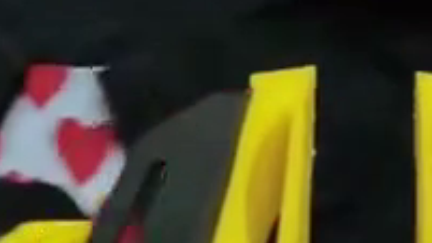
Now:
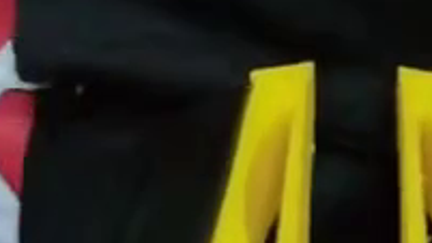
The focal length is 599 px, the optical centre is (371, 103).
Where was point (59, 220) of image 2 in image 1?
out of view
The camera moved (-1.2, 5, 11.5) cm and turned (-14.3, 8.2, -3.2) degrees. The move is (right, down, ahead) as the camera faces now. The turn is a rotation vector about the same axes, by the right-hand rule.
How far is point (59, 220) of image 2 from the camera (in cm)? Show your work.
In image 1: out of view, so can't triangulate
Estimated depth ~ 15.7 cm
